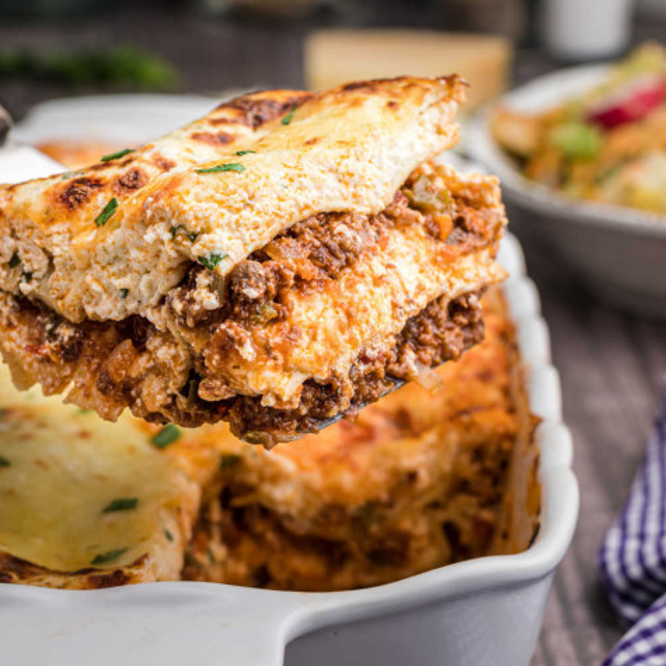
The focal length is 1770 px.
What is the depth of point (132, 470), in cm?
42.5
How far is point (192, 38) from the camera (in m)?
1.03
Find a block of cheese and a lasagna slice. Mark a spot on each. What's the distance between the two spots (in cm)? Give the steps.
Block of cheese: pixel (408, 58), depth: about 88.3 cm
Lasagna slice: pixel (243, 262), depth: about 35.8 cm
Offset across the image: about 12.8 cm
Depth offset = 88.3 - 35.8 = 52.5 cm
Straight-line distance = sqrt(offset across the image^2 + depth offset^2) = sqrt(12.8^2 + 52.5^2) = 54.0 cm
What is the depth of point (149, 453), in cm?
43.1
